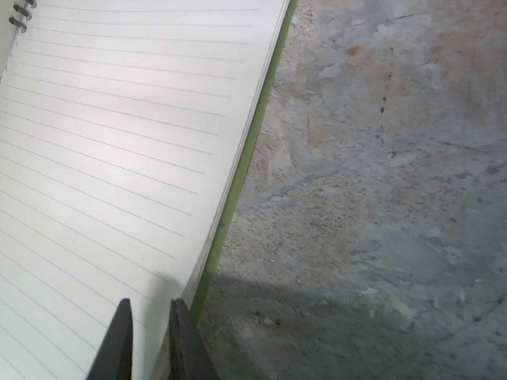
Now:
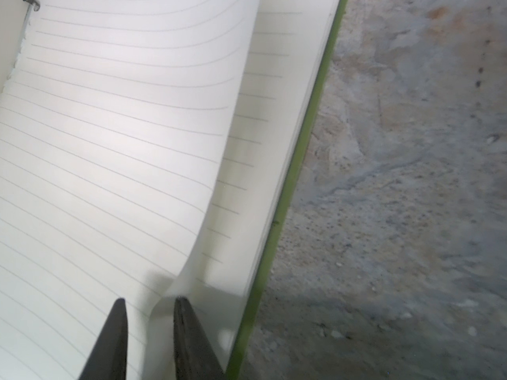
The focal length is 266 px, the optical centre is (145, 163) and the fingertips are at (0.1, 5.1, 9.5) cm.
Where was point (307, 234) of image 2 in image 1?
[248, 235]
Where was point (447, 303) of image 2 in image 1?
[354, 291]
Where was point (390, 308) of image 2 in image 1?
[311, 297]
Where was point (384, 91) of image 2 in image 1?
[312, 114]
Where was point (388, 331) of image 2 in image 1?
[309, 316]
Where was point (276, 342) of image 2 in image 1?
[219, 330]
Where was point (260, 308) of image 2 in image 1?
[207, 300]
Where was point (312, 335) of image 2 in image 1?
[249, 323]
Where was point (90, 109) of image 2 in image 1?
[74, 121]
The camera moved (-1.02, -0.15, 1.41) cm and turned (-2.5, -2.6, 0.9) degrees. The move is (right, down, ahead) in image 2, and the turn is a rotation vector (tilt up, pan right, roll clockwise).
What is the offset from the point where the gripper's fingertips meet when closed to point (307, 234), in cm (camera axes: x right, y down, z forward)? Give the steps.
Match in image 1: (248, 235)
Lens distortion: small
Corrected for the turn = (248, 235) rotated by (2.5, 2.6, -0.9) degrees = (262, 222)
Parallax in x = 262 - 307 = -45 px
Pixels from centre = 262 - 145 = 117 px
Depth = (focal length * move right - pixels from centre * move ahead) / parallax = (266 * (-1.02) - 117 * 1.41) / (-45) = (-271.32 - 164.97) / (-45) = -436.29 / (-45) = 9.7 cm
Right of the camera: about 5.9 cm
Down from the camera: about 2.4 cm
Offset = (right, down, depth) - fingertips = (5.9, 2.4, 9.7) - (0.1, 5.1, 9.5) = (5.8, -2.7, 0.2) cm
Is that point where the fingertips would close? no
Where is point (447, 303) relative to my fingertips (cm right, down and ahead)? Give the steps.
Match in image 1: (354, 291)
Lens distortion: small
Corrected for the turn = (354, 291) rotated by (2.5, 2.6, -0.9) degrees = (372, 278)
Parallax in x = 372 - 447 = -75 px
Pixels from centre = 372 - 145 = 227 px
Depth = (focal length * move right - pixels from centre * move ahead) / parallax = (266 * (-1.02) - 227 * 1.41) / (-75) = (-271.32 - 320.07) / (-75) = -591.39 / (-75) = 7.9 cm
Right of the camera: about 9.0 cm
Down from the camera: about 3.9 cm
Offset = (right, down, depth) - fingertips = (9.0, 3.9, 7.9) - (0.1, 5.1, 9.5) = (8.9, -1.2, -1.6) cm
Is that point where the fingertips would close? no
